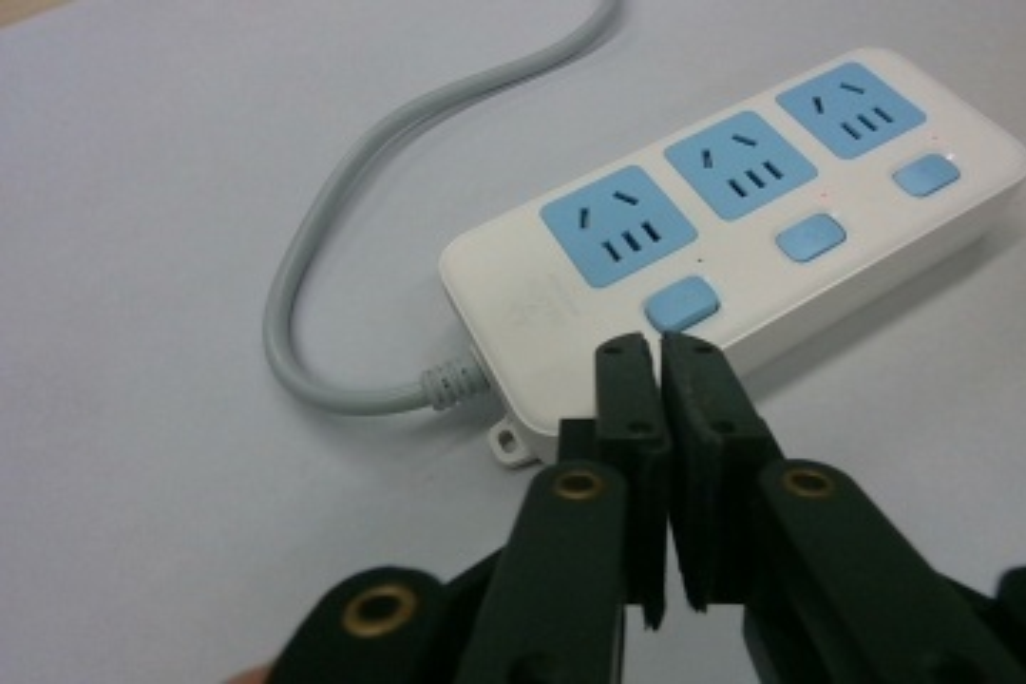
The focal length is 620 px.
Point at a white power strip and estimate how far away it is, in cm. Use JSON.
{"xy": [745, 229], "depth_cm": 17.1}
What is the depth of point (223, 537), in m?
0.168
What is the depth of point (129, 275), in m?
0.215
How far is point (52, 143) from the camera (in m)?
0.252
